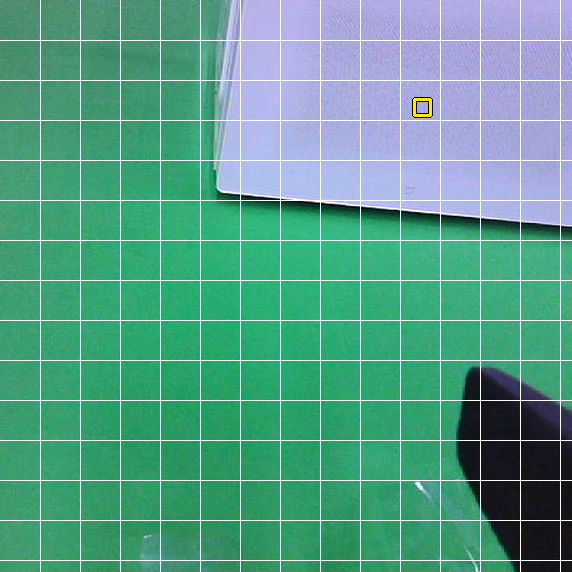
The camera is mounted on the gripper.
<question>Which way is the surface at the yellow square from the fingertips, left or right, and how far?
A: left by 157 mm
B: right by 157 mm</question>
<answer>B</answer>
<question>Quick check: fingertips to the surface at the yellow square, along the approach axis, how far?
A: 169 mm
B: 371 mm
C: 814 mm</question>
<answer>B</answer>
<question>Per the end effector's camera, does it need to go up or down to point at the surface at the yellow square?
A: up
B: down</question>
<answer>A</answer>
